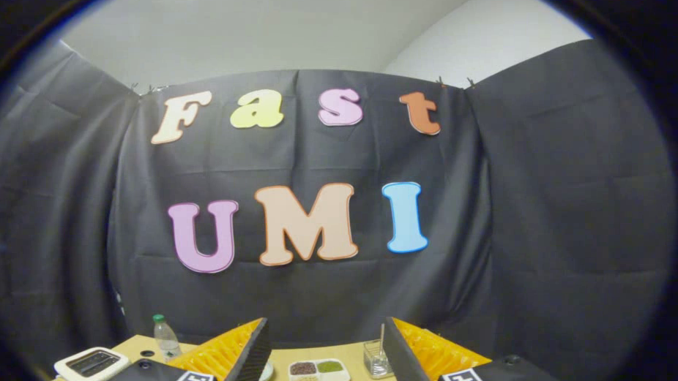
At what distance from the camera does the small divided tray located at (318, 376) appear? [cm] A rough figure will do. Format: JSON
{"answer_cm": 45}
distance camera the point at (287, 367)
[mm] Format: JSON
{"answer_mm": 516}
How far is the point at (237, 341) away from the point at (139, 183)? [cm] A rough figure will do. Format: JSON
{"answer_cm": 114}
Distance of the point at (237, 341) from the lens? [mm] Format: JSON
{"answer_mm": 91}
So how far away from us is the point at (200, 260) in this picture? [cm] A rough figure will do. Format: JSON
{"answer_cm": 80}
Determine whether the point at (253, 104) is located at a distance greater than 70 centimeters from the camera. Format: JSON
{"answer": true}
